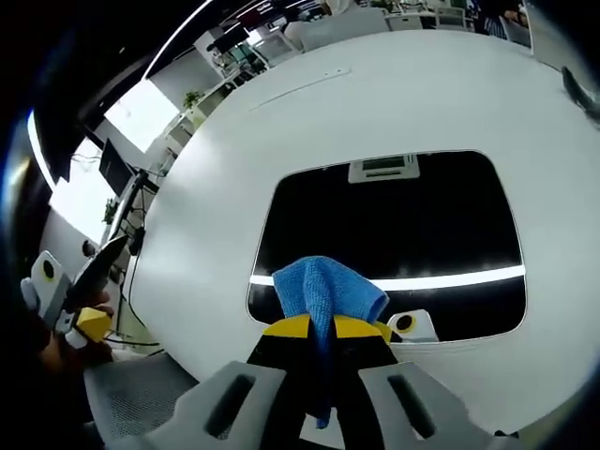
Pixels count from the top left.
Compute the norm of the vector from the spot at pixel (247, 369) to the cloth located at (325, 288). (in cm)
It comes to 6.8 cm.
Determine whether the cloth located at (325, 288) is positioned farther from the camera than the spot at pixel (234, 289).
no
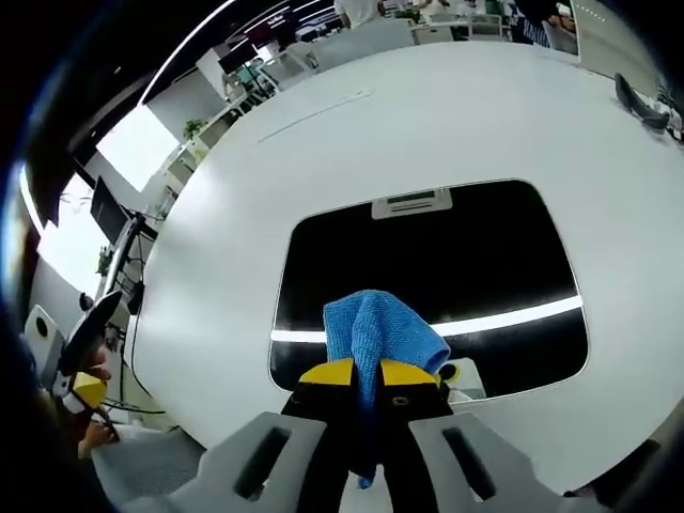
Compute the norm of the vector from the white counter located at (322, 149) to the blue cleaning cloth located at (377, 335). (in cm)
It comes to 27.0 cm.
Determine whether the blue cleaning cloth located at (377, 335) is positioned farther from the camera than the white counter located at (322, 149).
no
